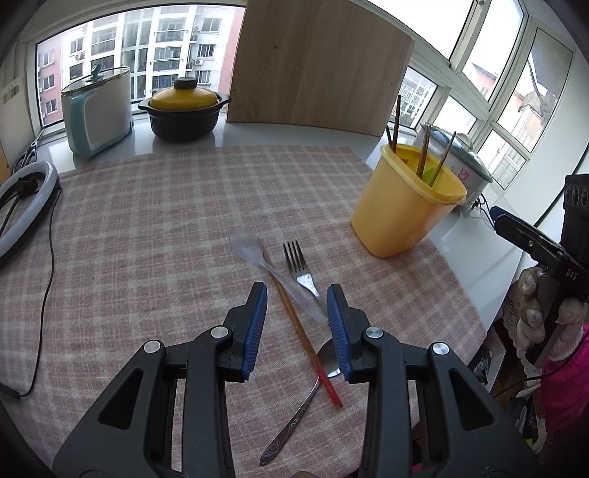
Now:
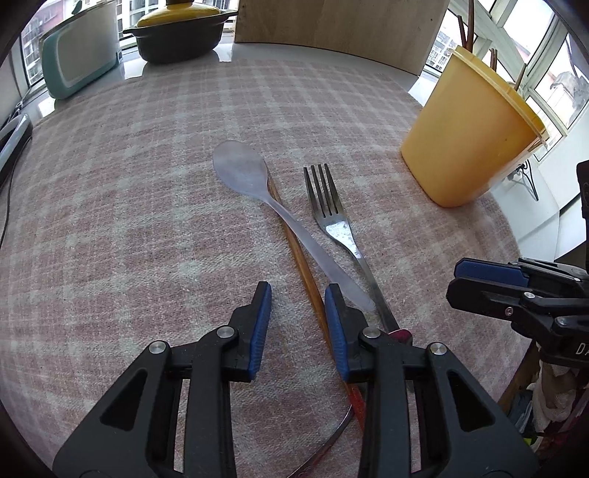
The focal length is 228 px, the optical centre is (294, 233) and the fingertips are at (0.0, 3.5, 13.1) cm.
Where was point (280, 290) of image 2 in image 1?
[270, 314]
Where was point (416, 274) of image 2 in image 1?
[356, 303]
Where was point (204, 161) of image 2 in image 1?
[221, 238]
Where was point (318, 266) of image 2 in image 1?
[294, 299]
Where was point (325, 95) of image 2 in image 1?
[298, 180]
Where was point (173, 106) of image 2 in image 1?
[191, 191]
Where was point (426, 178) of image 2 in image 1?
[366, 240]
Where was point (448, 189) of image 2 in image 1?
[382, 246]
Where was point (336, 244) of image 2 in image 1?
[303, 287]
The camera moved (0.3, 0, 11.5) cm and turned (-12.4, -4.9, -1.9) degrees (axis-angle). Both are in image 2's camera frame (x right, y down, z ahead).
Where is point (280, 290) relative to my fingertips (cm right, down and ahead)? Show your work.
Match in image 1: (270, 314)
Lens distortion: too large to triangulate
Estimated depth ≈ 13.0 cm
Right of the camera = (x - centre x) × depth / focal length = (280 - 294) × 13.0 / 228 = -0.8 cm
Down from the camera = (y - centre y) × depth / focal length = (290 - 233) × 13.0 / 228 = 3.2 cm
Offset = (right, down, depth) - fingertips = (-0.8, 3.2, 13.0) - (0.0, 3.5, 13.1) = (-0.8, -0.3, -0.1) cm
Would the fingertips close on that exact spot? yes
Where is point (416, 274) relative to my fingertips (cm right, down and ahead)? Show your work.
Match in image 1: (356, 303)
Lens distortion: too large to triangulate
Estimated depth ≈ 15.5 cm
Right of the camera ≈ 9.3 cm
Down from the camera ≈ 3.2 cm
Offset = (right, down, depth) - fingertips = (9.3, 3.2, 15.5) - (0.0, 3.5, 13.1) = (9.3, -0.3, 2.4) cm
Would the fingertips close on that exact spot? no
